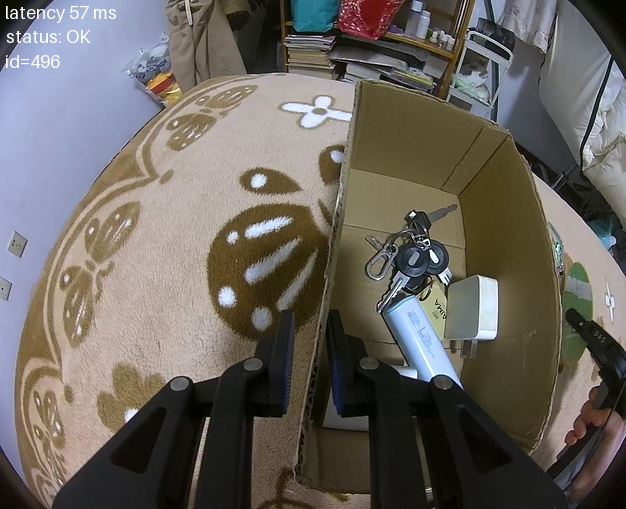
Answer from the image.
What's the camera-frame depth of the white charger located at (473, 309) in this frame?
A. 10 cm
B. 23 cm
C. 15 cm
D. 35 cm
C
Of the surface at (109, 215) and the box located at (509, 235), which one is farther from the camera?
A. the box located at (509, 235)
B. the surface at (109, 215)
B
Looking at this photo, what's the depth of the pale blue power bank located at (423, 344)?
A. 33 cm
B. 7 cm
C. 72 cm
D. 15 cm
D
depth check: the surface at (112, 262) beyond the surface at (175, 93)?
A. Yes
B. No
B
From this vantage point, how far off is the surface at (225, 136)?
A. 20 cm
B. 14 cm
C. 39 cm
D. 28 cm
D
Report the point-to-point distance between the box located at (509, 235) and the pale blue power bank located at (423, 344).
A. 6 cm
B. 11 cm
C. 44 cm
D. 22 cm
B
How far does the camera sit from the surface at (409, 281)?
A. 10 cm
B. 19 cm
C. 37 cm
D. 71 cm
B
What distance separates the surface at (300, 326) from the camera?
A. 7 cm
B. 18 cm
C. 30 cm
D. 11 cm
B
